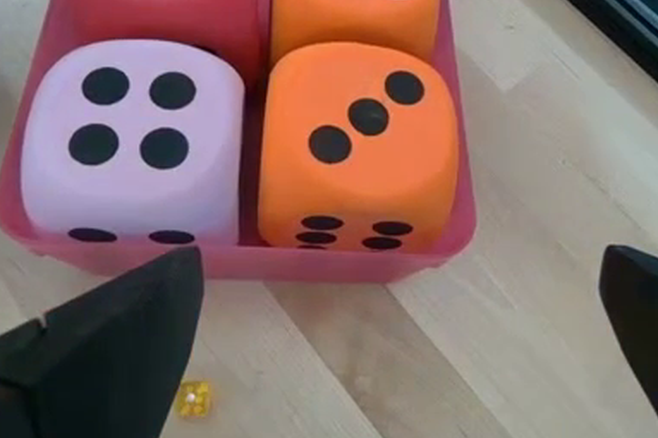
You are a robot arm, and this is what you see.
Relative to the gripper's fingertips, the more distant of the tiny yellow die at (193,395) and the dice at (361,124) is the tiny yellow die.
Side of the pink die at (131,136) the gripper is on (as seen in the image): right
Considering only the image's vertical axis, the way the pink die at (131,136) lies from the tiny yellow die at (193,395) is up.
